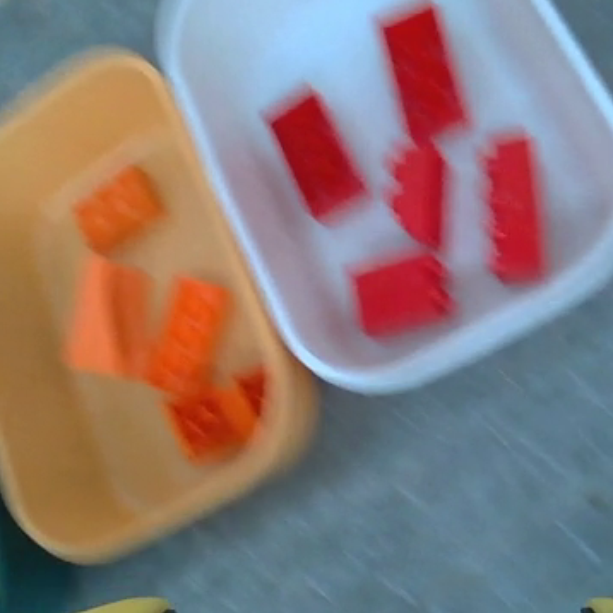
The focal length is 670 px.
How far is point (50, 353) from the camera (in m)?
0.40
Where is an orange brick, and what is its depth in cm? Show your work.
Location: (124, 204)
Edges: (83, 235), (153, 185)
Span in the image = sqrt((153 - 83)^2 + (235 - 185)^2) = 86 px
Real span: about 5.1 cm
Distance = focal length * real span / span in the image = 670 * 5.1 / 86 = 39.7 cm
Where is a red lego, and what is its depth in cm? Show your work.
Location: (326, 177)
Edges: (290, 104), (342, 208)
Span in the image = sqrt((342 - 290)^2 + (208 - 104)^2) = 116 px
Real span: about 6.2 cm
Distance = focal length * real span / span in the image = 670 * 6.2 / 116 = 35.8 cm
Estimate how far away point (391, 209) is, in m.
0.32
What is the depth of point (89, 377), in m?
0.40
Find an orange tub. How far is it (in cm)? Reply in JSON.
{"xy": [95, 473], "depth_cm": 38.0}
